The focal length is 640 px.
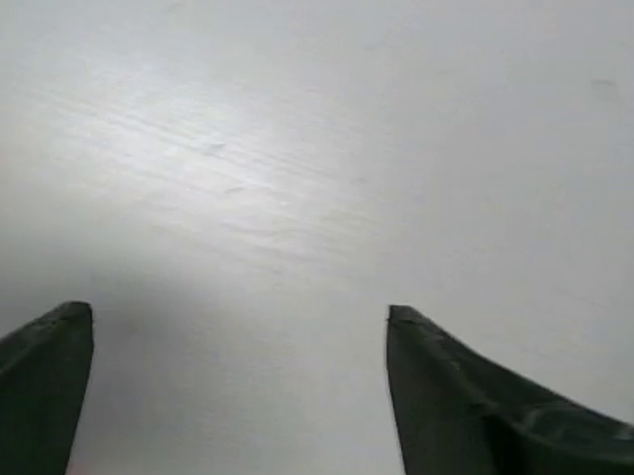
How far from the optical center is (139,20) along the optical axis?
0.839 ft

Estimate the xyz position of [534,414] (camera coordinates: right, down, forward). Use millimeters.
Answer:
(28, 23, 84)

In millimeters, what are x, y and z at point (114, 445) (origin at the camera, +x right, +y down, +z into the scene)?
(-85, 88, 259)

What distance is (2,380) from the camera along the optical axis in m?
0.094

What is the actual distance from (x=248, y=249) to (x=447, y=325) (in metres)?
0.105

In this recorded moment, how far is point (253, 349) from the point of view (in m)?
0.278

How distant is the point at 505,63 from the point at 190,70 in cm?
15.3

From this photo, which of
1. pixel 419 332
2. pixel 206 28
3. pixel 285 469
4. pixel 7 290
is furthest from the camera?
pixel 285 469

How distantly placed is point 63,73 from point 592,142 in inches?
10.09

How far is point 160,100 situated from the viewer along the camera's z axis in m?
0.260

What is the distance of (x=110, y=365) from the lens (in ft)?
0.845

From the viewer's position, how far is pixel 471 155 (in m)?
0.311

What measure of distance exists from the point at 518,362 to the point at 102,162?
0.726 ft

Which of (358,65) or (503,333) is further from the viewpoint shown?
(503,333)

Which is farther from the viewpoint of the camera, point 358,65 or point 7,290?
point 358,65

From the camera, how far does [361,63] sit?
0.289m

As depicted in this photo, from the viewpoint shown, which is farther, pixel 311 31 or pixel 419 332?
pixel 311 31

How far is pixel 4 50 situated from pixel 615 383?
0.335 meters

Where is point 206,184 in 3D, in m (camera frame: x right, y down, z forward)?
(-0.047, -0.022, 0.268)

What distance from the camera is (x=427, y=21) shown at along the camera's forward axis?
0.300 m

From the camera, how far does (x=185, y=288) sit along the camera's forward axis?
0.875ft

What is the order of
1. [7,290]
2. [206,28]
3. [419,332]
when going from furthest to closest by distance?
[206,28]
[7,290]
[419,332]

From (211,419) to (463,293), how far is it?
0.438 ft
